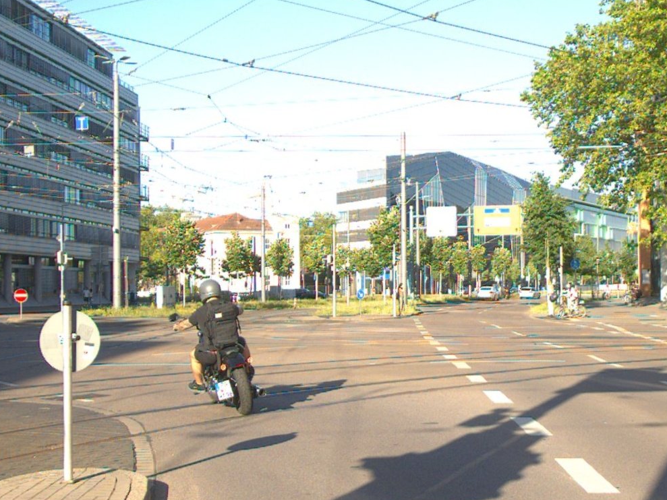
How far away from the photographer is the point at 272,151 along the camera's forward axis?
1301 inches

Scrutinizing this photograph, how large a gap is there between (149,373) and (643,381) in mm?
8743

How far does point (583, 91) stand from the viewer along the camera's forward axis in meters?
53.0

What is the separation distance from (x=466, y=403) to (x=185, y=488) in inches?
255

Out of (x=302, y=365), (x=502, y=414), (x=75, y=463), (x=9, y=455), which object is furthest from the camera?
(x=302, y=365)

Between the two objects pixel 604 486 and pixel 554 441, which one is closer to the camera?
pixel 604 486

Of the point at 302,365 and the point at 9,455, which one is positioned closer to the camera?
the point at 9,455

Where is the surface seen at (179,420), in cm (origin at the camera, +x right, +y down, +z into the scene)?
(-175, 186, 1253)

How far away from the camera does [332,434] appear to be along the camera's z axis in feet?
36.4

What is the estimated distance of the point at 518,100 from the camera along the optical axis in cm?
5929

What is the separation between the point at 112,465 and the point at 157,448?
1.08 m

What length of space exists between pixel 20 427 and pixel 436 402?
5113 mm

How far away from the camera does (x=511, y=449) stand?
10030 mm

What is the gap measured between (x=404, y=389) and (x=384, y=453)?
6115 mm

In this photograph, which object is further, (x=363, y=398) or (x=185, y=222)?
(x=185, y=222)

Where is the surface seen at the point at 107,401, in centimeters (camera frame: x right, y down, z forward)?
(-302, 195, 1477)

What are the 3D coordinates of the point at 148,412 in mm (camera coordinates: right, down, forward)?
(-2281, 1919, 13589)

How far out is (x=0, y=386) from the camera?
1777 centimetres

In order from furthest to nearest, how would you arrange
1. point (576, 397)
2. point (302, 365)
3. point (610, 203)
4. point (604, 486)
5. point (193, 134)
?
point (610, 203) > point (193, 134) > point (302, 365) > point (576, 397) > point (604, 486)

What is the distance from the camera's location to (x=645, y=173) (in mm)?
52076

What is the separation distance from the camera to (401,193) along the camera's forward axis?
61.5 meters

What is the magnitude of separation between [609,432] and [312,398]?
497cm

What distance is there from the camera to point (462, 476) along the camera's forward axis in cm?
871
